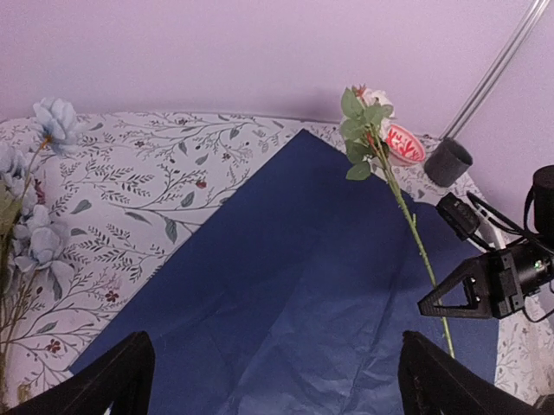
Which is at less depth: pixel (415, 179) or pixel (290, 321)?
Pixel (290, 321)

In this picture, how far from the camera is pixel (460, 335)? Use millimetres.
Around 375 mm

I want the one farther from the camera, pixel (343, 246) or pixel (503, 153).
Pixel (503, 153)

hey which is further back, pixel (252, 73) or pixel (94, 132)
Pixel (252, 73)

